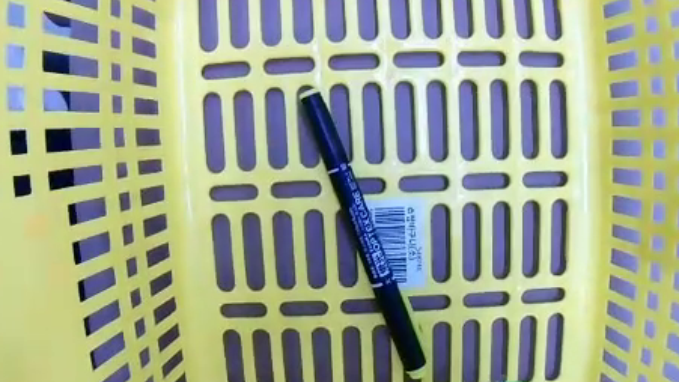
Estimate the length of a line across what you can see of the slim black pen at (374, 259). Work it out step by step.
Physical span ≈ 13.3 cm
Edge pixels: (307, 88), (419, 372)
Span in pixels = √((419 - 307)² + (372 - 88)²) = 305 px
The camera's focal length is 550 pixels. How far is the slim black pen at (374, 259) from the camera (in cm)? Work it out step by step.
Depth = focal length · physical span / span in pixels = 550 · 13.3 / 305 = 24.0 cm
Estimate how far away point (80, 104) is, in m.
0.16
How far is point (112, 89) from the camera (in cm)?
17.6
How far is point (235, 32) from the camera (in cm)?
22.2
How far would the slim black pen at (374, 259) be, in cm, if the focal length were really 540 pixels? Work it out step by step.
Depth = focal length · physical span / span in pixels = 540 · 13.3 / 305 = 23.5 cm
